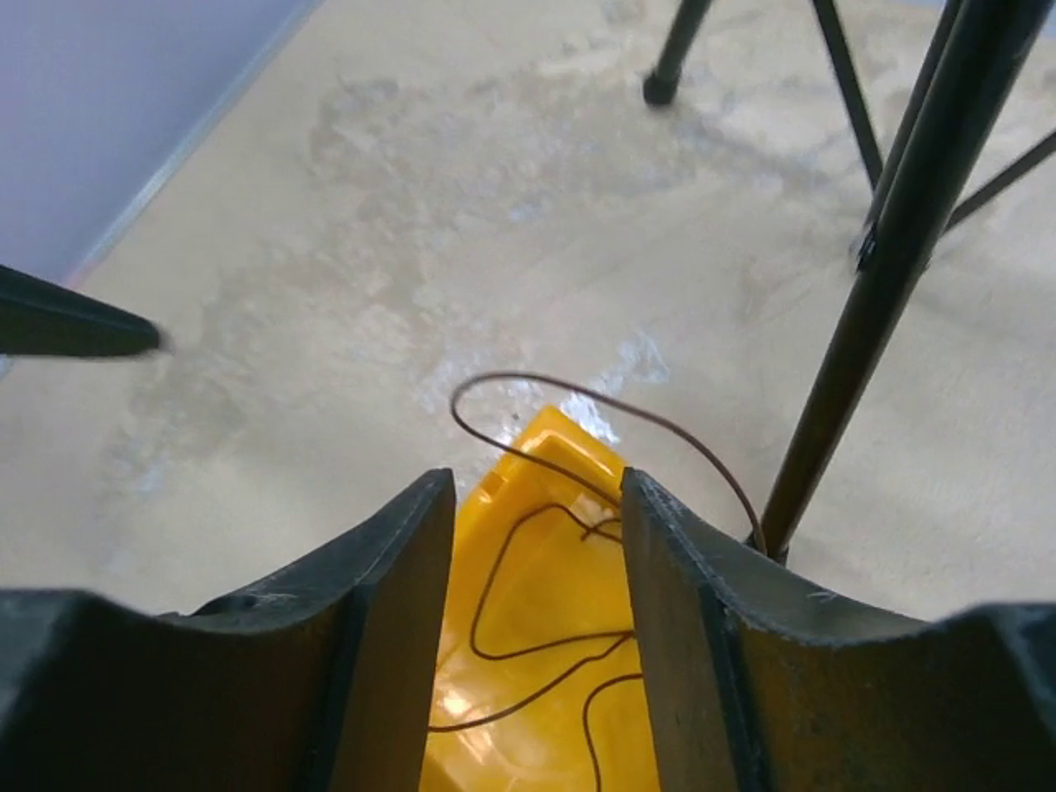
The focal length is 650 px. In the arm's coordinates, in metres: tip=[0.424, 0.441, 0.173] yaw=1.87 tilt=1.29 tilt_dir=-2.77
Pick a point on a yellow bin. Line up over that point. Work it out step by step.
Yellow bin: pixel (558, 584)
Going straight down, the gripper lands at: (622, 578)
Gap right in the image ≈ -0.028 m
Gap up in the image ≈ -0.003 m
Image right, in the arm's axes = (cos(yaw), sin(yaw)) = (cos(1.87), sin(1.87)) = (-0.295, 0.956)
Image up, in the arm's axes = (-sin(yaw), cos(yaw)) = (-0.956, -0.295)
Move = gap right × image right + gap up × image up = -0.028 × (-0.295, 0.956) + (-0.003) × (-0.956, -0.295) = (0.011, -0.026) m
New position = tip + move = (0.424, 0.441) + (0.011, -0.026) = (0.435, 0.415) m
Distance to move = √(0.011² + (-0.026)²) = 0.028 m
Lined up before the move (within 0.02 m)? 0.028 ≥ 0.02, so no
